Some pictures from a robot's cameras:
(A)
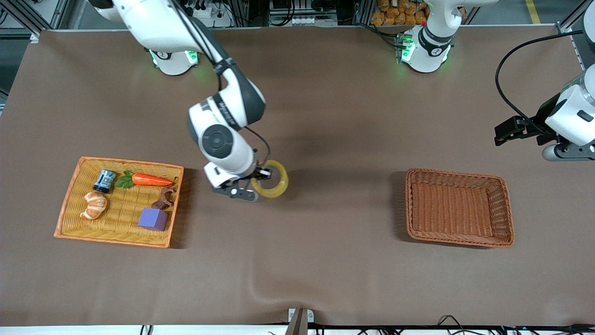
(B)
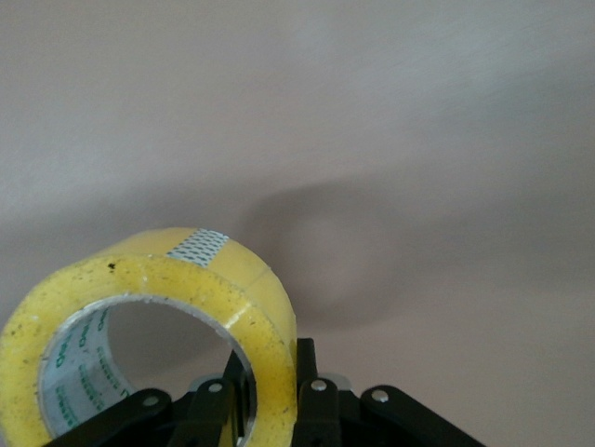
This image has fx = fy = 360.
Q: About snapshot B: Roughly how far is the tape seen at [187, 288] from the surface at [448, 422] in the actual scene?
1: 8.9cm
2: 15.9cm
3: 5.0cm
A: 1
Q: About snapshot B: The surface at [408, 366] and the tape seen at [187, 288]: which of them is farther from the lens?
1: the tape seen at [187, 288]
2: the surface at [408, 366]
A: 2
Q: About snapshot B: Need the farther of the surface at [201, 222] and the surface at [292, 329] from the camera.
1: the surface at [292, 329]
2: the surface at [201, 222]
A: 2
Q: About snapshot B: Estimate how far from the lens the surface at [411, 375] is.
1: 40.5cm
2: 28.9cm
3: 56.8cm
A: 2
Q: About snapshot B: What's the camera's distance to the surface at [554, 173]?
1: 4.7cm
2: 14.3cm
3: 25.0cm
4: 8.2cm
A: 3
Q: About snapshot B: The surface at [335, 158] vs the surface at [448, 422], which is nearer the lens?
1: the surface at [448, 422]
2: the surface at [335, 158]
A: 1
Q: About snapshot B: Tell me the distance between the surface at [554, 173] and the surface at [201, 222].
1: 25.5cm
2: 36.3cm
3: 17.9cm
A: 1
